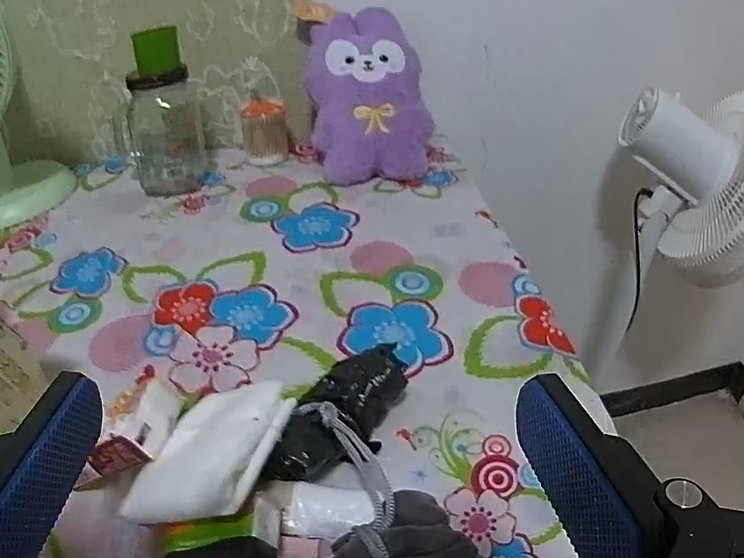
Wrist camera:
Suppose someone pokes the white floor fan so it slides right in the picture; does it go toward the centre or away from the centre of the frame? Away from the centre
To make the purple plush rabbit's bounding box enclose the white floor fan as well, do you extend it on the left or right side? Right
